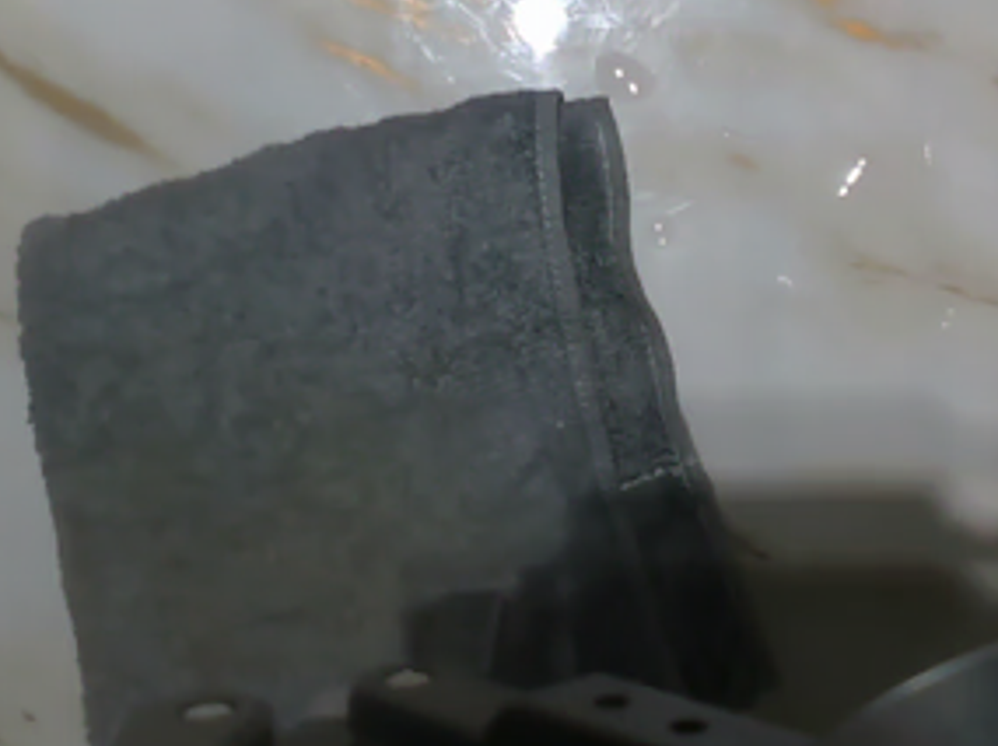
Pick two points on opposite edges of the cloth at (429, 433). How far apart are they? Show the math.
Physical span ≈ 15.9 cm
Opposite edges: (51, 503), (671, 389)
Span in pixels = √((671 - 51)² + (503 - 389)²) = 630 px
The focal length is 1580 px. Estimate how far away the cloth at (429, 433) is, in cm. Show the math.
Distance from the camera = focal length · physical span / span in pixels = 1580 · 15.9 / 630 = 39.9 cm
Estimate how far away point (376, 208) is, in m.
0.391
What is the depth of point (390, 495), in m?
0.393
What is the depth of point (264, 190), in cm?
39.0
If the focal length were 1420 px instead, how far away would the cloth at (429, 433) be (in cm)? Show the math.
Distance from the camera = focal length · physical span / span in pixels = 1420 · 15.9 / 630 = 35.8 cm
